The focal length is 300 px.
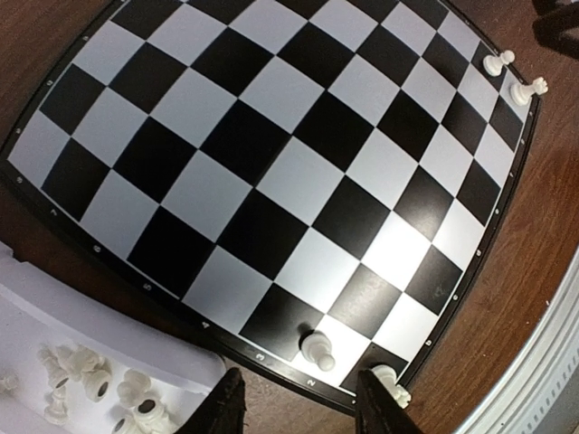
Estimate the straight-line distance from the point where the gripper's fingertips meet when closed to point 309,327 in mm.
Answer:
53

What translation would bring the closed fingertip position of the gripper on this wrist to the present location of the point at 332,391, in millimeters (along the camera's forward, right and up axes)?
(56, 18, -37)

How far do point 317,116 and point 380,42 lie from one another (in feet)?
0.22

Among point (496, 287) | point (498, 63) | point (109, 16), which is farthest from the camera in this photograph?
point (496, 287)

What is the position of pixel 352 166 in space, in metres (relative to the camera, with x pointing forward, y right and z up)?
(0.149, 0.027, 0.030)

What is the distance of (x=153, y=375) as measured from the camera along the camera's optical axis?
0.11m

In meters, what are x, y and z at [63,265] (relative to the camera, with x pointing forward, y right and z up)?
(0.135, -0.131, -0.022)

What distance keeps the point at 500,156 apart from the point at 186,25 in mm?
208

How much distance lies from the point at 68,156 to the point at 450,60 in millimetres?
232

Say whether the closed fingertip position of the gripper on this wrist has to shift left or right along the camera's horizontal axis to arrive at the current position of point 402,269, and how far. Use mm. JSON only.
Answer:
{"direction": "right", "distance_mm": 55}

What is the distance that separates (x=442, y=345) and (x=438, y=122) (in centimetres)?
14.6

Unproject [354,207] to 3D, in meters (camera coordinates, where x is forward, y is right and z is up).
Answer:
(0.149, 0.028, 0.009)

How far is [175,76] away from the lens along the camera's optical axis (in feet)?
0.43

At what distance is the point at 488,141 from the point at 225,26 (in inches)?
6.83

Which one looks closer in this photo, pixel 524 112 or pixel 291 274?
pixel 291 274

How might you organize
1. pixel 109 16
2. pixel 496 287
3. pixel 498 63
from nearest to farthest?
pixel 109 16 < pixel 498 63 < pixel 496 287

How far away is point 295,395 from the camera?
162 millimetres

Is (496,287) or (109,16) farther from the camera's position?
(496,287)

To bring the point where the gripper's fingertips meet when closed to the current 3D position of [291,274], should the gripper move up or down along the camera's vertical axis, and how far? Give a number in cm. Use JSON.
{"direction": "up", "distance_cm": 3.0}

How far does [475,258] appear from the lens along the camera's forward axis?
0.17m

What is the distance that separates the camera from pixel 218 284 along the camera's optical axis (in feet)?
0.45

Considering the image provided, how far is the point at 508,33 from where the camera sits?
0.20 meters

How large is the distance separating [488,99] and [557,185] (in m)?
0.12

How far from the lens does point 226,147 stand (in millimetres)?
137

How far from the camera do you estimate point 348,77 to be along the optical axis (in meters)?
0.15

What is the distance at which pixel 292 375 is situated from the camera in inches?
5.71

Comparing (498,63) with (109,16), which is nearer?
(109,16)
